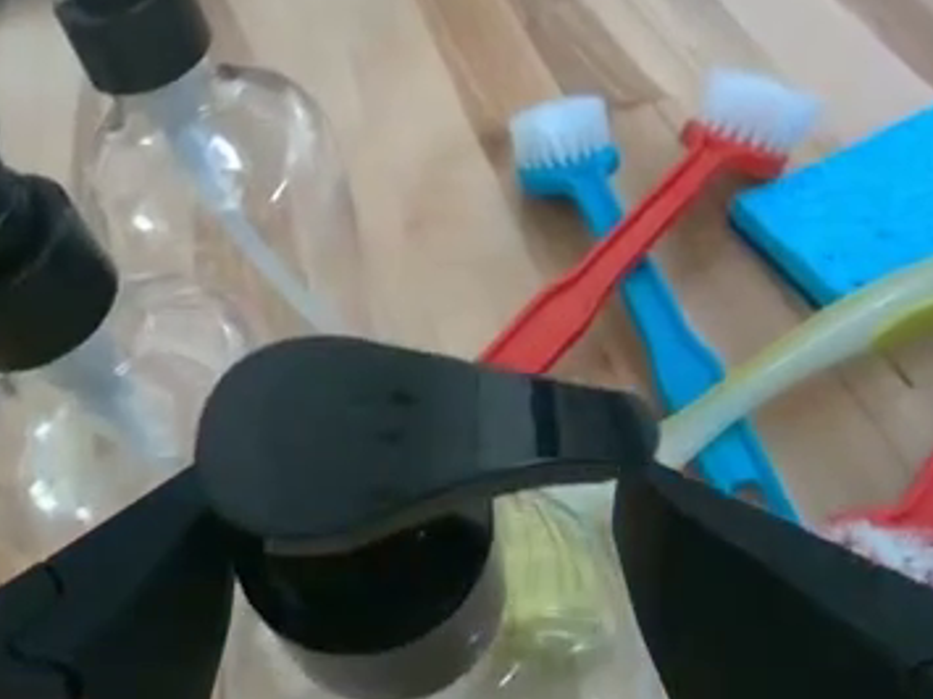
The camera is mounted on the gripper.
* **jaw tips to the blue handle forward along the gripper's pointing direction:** 12.2cm.
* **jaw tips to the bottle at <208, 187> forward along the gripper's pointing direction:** 11.5cm.
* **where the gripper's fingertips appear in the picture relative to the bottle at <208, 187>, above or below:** Below.
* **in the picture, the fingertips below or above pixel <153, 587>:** Above.
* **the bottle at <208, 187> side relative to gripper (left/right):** Left.
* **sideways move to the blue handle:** Right: 10.2cm.
